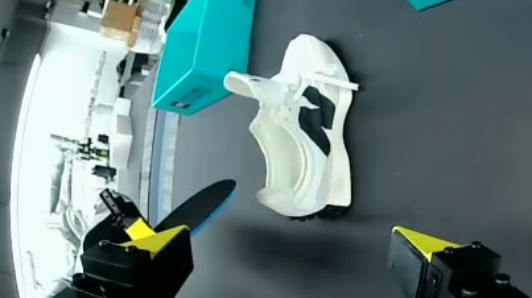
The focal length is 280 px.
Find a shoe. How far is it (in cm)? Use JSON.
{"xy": [304, 103], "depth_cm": 37.4}
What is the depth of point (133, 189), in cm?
157.1
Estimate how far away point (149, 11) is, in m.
2.516
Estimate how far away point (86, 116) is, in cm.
336.9
